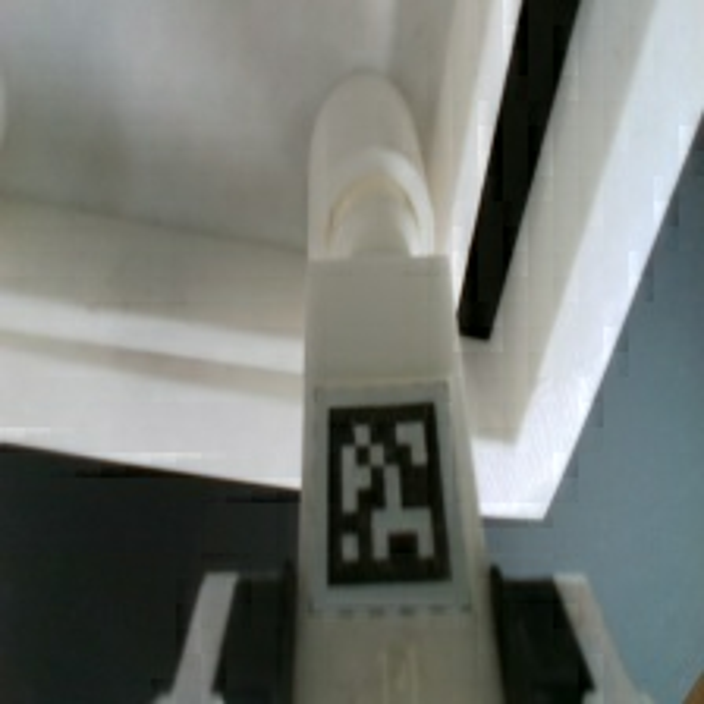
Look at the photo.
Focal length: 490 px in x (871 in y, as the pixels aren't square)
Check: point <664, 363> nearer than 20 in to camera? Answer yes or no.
yes

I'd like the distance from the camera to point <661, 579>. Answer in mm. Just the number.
240

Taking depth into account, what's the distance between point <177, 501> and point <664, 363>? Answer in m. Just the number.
0.193

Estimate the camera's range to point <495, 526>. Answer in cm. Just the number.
21.8

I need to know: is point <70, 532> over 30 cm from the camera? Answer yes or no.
no

